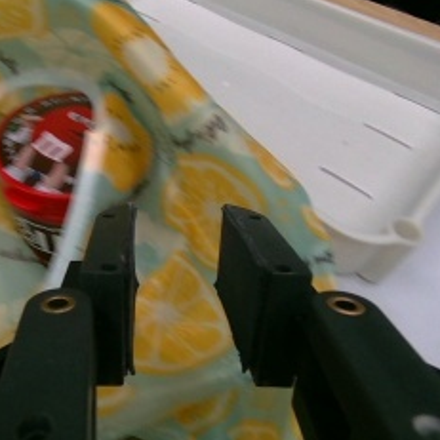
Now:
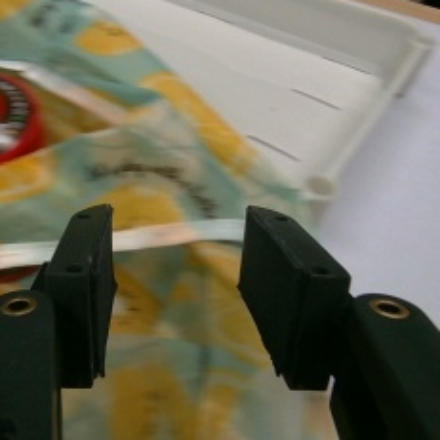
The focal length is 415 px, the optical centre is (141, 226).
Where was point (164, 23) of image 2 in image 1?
[236, 47]
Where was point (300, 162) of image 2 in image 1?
[373, 200]
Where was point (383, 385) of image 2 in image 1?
on the gripper
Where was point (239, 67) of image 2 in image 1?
[310, 97]
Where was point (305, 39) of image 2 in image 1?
[377, 73]
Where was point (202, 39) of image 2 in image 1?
[274, 65]
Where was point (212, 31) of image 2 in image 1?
[283, 58]
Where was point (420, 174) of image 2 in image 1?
out of view
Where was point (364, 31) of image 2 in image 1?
out of view
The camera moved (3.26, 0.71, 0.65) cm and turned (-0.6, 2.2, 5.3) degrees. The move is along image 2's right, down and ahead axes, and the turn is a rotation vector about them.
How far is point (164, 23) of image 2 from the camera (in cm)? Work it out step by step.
Same point in image 1: (236, 47)
Lens distortion: small
With the camera's turn undone = (236, 47) rotated by (0.6, -2.2, -5.3) degrees = (203, 36)
Disparity in x = 203 - 164 = 39 px
Pixels from centre = 203 - 141 = 62 px
Depth = (focal length * move right - pixels from centre * move ahead) / disparity = (415 * 3.26 - 62 * 0.65) / 39 = (1352.9 - 40.3) / 39 = 1312.6 / 39 = 33.7 cm
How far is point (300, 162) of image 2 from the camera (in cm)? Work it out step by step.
Same point in image 1: (373, 200)
Lens distortion: small
With the camera's turn undone = (373, 200) rotated by (0.6, -2.2, -5.3) degrees = (349, 176)
Disparity in x = 349 - 300 = 49 px
Pixels from centre = 349 - 141 = 208 px
Depth = (focal length * move right - pixels from centre * move ahead) / disparity = (415 * 3.26 - 208 * 0.65) / 49 = (1352.9 - 135.2) / 49 = 1217.7 / 49 = 24.9 cm
